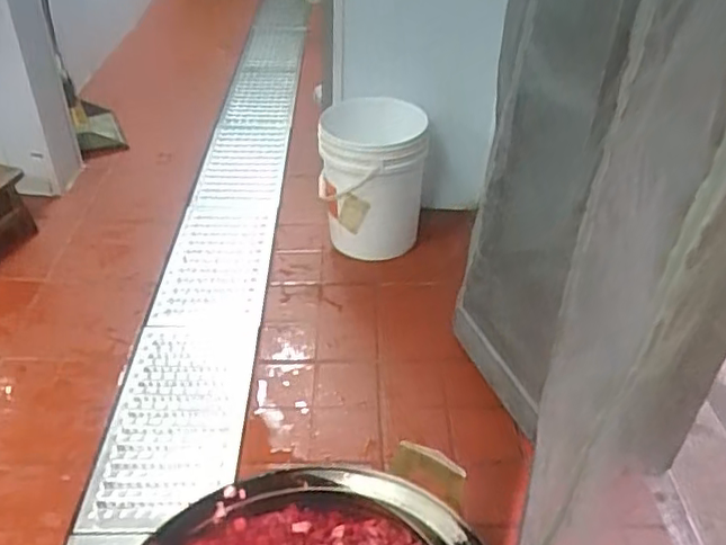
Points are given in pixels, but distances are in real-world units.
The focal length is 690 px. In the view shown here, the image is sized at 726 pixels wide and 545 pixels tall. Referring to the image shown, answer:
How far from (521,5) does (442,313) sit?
73.9 centimetres

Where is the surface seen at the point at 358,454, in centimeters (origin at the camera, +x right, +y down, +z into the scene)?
(-0.9, 37.6, 142.0)

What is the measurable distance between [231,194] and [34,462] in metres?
1.032

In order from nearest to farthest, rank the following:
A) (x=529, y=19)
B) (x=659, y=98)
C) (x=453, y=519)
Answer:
(x=659, y=98) → (x=453, y=519) → (x=529, y=19)

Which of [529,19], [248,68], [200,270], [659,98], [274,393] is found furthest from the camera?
[248,68]

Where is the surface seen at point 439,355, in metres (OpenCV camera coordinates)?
(0.187, 0.202, 1.680)

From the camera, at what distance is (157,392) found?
1.558 meters

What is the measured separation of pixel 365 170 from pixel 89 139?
1.180 meters

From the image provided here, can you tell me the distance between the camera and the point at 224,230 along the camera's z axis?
202.9 cm

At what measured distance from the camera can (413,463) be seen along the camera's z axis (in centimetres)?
112.9

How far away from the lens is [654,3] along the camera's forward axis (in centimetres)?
89.3

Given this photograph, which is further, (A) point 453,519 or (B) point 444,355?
(B) point 444,355

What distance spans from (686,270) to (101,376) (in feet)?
4.169

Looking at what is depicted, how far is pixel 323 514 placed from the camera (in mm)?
1146

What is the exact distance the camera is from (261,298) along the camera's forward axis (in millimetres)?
1840

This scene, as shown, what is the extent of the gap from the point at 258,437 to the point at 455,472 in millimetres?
520

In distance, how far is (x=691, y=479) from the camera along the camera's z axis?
59.97 inches

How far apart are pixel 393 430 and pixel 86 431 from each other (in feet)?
2.120

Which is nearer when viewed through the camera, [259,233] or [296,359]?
[296,359]

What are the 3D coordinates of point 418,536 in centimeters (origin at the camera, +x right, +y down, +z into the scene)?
(8.9, 42.5, 110.6)

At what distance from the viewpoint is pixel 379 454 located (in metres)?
1.407

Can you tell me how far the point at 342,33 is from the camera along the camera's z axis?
66.28 inches

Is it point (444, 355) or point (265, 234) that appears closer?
point (444, 355)
